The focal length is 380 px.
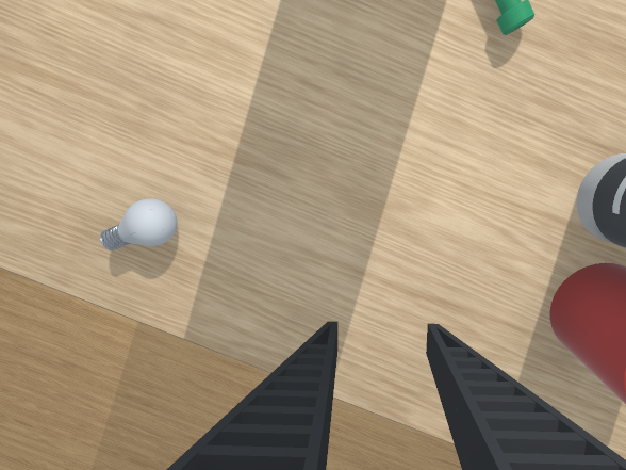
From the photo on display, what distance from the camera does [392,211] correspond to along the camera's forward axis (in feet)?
0.68

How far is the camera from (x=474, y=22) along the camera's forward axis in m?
0.18

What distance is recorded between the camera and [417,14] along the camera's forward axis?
0.605 ft

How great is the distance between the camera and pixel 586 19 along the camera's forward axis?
0.567 feet

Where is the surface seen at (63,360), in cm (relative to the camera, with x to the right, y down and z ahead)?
(-69.6, 35.5, 116.2)

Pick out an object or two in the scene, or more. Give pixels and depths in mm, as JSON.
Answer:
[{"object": "bulb", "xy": [142, 225], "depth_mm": 202}]

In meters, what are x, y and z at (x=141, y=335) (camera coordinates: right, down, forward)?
(-0.466, 0.276, 1.111)

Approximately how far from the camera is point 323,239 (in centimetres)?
21.5

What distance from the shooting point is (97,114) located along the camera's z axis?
219mm

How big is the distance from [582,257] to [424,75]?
0.13m

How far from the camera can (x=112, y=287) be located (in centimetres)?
24.0

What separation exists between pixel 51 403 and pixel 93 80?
1300mm

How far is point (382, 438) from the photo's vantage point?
1.07m

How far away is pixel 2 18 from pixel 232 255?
171mm

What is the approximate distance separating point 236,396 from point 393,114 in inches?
42.61

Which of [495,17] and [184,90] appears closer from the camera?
[495,17]
